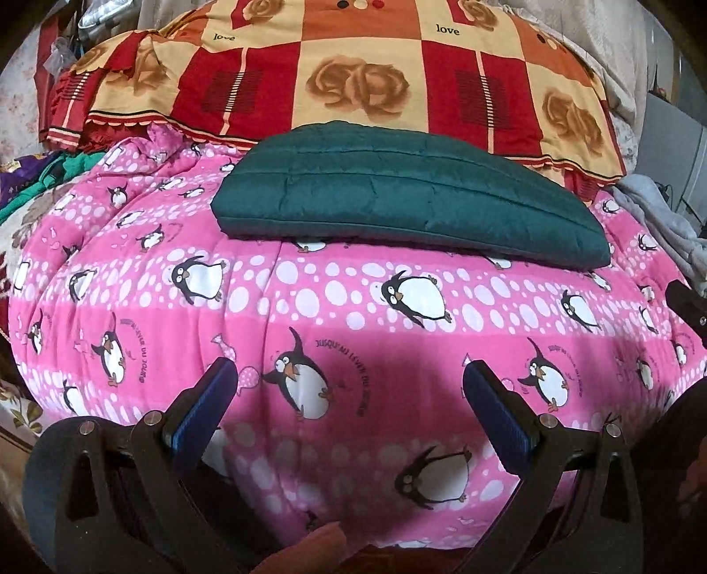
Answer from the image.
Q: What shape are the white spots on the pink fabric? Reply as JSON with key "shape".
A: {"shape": "oval"}
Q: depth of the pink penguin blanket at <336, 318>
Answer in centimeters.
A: 19.4
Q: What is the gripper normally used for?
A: Grasping and holding objects.
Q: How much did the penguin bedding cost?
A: Can't tell from the photo.
